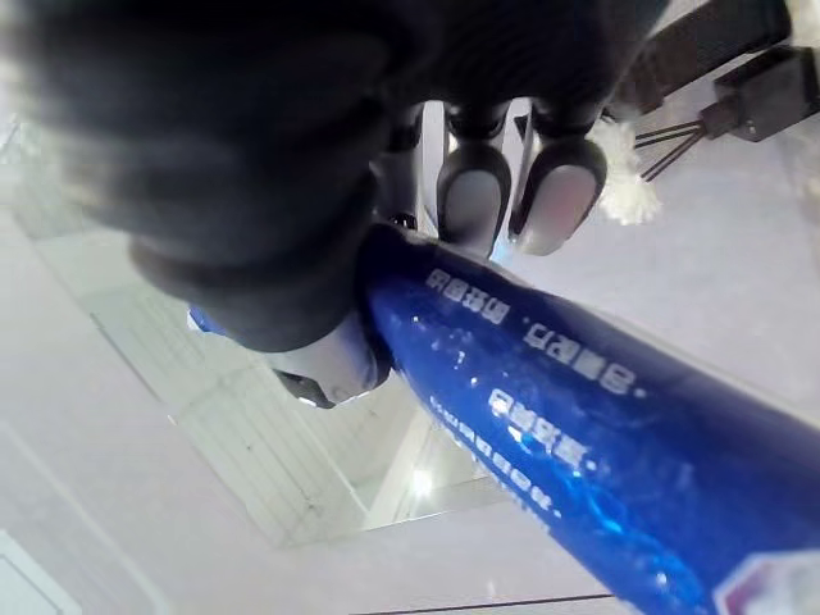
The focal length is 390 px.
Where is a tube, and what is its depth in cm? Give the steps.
Position in the image: (564, 424)
Endpoints: (544, 523), (638, 338)
Span in the image = sqrt((638 - 544)^2 + (523 - 338)^2) = 208 px
True span ≈ 3.7 cm
Distance = focal length * true span / span in the image = 390 * 3.7 / 208 = 6.9 cm
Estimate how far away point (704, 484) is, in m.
0.05
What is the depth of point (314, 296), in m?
0.07
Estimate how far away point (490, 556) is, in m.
0.63
